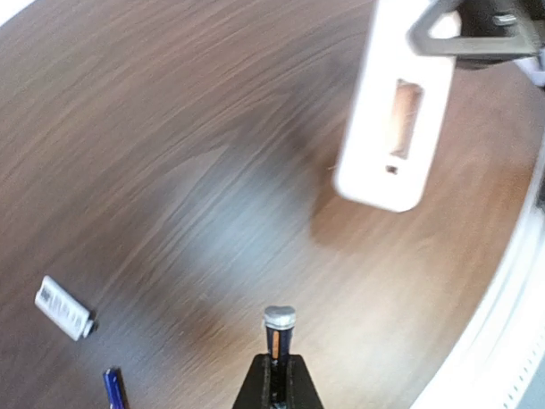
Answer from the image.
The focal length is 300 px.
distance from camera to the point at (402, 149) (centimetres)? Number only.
15.3
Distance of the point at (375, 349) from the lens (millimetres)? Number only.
210
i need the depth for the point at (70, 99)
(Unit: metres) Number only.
0.246
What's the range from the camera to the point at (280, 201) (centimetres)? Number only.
23.7
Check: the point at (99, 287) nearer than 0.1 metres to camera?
no
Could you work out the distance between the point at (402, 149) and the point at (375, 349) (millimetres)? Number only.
156
